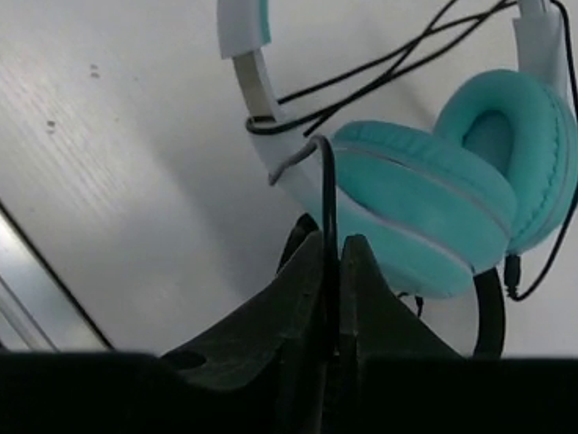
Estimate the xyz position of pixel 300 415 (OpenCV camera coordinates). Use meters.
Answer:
(0.002, 0.024, 0.076)

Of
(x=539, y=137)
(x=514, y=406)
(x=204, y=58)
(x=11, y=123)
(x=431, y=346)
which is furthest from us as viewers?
(x=204, y=58)

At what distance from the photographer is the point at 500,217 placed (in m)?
0.23

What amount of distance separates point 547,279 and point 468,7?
21.5 centimetres

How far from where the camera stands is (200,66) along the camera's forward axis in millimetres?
394

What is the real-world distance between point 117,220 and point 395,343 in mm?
303

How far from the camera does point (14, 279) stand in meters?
0.35

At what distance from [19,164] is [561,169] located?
0.935ft

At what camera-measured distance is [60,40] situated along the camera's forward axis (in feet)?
1.23

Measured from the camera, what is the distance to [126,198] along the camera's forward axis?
1.207 ft

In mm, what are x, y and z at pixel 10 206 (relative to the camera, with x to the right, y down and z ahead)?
(-150, -6, 353)

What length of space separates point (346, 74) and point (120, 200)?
16.9cm

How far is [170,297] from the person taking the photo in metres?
0.36

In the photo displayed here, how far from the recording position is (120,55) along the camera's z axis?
15.08 inches

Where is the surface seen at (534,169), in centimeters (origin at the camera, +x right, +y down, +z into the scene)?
(10.2, -2.0, 24.7)

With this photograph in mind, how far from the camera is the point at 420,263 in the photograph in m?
0.23

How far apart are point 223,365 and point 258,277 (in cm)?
30.3

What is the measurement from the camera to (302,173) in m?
0.25

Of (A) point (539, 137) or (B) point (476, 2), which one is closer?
(A) point (539, 137)

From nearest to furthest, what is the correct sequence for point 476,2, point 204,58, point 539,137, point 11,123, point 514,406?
point 514,406 < point 539,137 < point 11,123 < point 204,58 < point 476,2

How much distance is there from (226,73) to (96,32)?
3.20 inches

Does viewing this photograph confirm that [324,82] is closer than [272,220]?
No

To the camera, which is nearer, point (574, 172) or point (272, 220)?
point (574, 172)
